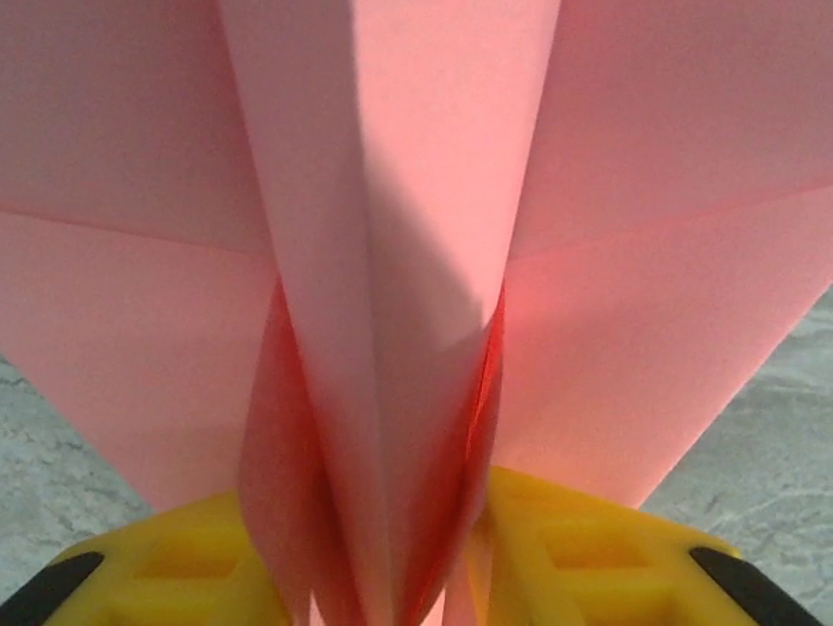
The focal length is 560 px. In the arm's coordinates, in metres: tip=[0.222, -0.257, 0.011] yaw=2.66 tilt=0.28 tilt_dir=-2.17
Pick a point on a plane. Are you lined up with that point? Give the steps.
Plane: at (393, 228)
Going straight down, the gripper lands at: (392, 495)
Error right in the picture ≈ 0.000 m
Error up in the picture ≈ 0.046 m
Picture right, in the arm's axes = (cos(yaw), sin(yaw)) = (cos(2.66), sin(2.66)) = (-0.886, 0.463)
Picture up, in the arm's axes = (-sin(yaw), cos(yaw)) = (-0.463, -0.886)
Move = error right · picture right + error up · picture up = 0.000 · (-0.886, 0.463) + 0.046 · (-0.463, -0.886) = (-0.021, -0.041) m
New position = tip + move = (0.222, -0.257) + (-0.021, -0.041) = (0.201, -0.298) m
Length of the move = √((-0.021)² + (-0.041)²) = 0.046 m
Lined up (within 0.02 m)? 0.046 ≥ 0.02, so no
